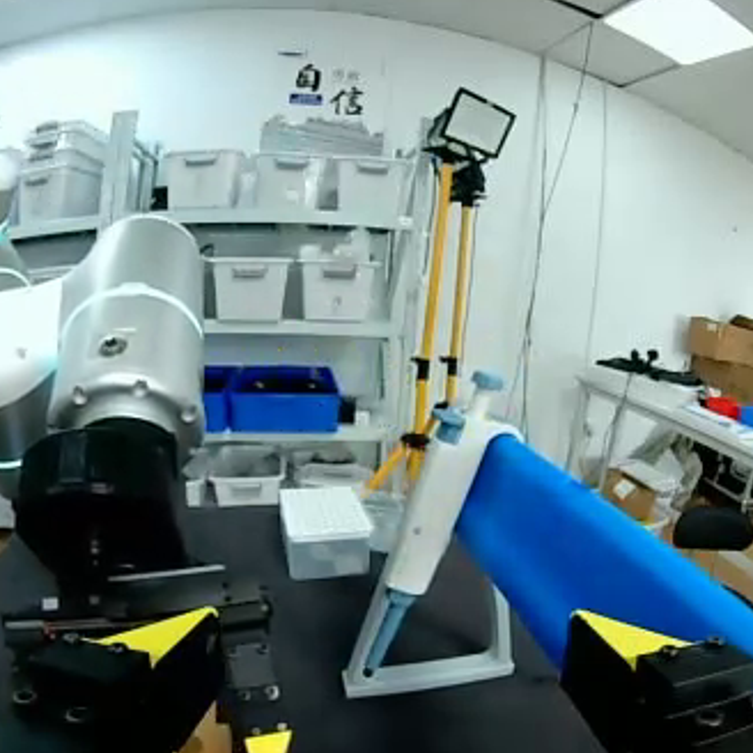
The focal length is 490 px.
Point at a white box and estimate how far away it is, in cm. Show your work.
Location: (324, 519)
Edges: (284, 535), (373, 531)
Span in pixels = sqrt((373 - 284)^2 + (535 - 531)^2) = 89 px
Real span: about 10.8 cm
Distance = focal length * real span / span in pixels = 490 * 10.8 / 89 = 59.5 cm
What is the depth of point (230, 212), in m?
1.523
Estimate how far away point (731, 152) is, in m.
2.493
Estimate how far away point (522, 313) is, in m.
2.507
